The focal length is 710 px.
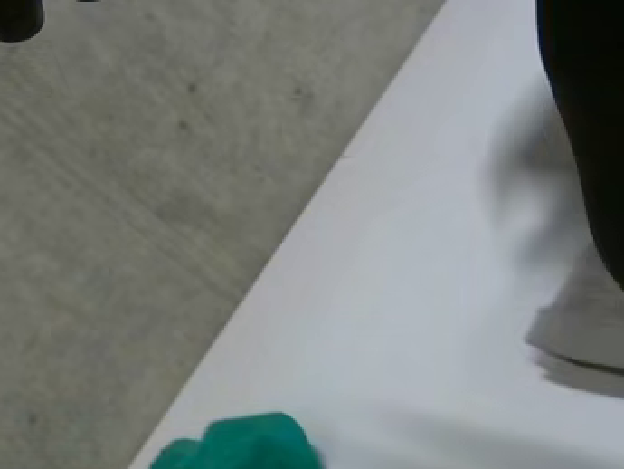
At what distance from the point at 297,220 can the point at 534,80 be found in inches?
11.65

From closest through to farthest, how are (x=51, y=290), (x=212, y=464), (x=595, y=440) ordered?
(x=595, y=440) < (x=212, y=464) < (x=51, y=290)

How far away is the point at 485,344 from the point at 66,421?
0.421 metres

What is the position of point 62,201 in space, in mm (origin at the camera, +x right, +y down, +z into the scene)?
(-231, -30, 635)

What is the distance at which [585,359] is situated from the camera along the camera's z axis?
30.4cm

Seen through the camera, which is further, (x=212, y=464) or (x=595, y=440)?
(x=212, y=464)

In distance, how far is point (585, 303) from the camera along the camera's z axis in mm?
325

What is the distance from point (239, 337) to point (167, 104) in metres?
0.240

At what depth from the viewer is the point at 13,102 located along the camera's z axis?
24.49 inches

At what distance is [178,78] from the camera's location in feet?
2.290

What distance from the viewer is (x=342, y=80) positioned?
0.785 meters

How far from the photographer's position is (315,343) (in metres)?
0.506

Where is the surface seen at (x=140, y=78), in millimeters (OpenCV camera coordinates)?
(-168, -152, 679)

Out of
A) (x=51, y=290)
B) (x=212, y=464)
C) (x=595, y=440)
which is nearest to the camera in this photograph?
(x=595, y=440)

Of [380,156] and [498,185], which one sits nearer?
[498,185]

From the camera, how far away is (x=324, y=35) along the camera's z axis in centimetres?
78.0

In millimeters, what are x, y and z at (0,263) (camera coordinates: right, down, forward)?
(-278, 26, 606)

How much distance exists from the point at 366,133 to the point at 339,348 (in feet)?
1.119

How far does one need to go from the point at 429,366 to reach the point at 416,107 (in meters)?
0.352

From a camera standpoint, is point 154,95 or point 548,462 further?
point 154,95

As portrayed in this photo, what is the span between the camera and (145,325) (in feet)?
2.175

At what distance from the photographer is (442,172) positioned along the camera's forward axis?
533mm

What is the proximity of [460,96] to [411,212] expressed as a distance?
0.134m
